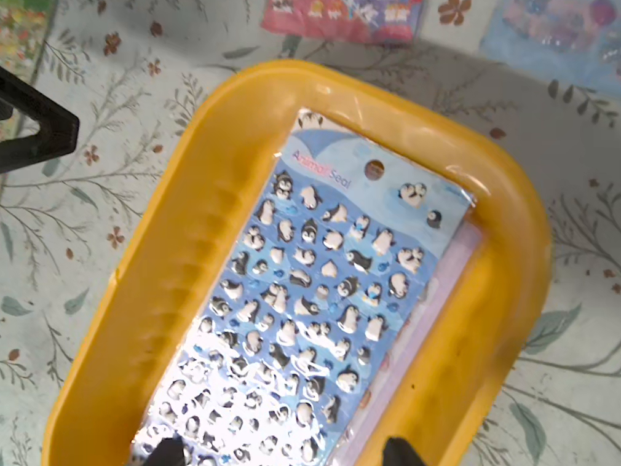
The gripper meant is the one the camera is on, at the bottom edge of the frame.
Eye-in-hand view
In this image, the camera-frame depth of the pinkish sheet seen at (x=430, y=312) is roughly 19.4 centimetres.
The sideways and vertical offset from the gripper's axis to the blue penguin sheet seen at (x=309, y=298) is 1.0 centimetres right and 3.6 centimetres down.
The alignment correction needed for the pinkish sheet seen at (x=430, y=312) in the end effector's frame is 6.6 centimetres right and 3.2 centimetres down.
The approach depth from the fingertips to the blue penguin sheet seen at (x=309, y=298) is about 11.0 centimetres.
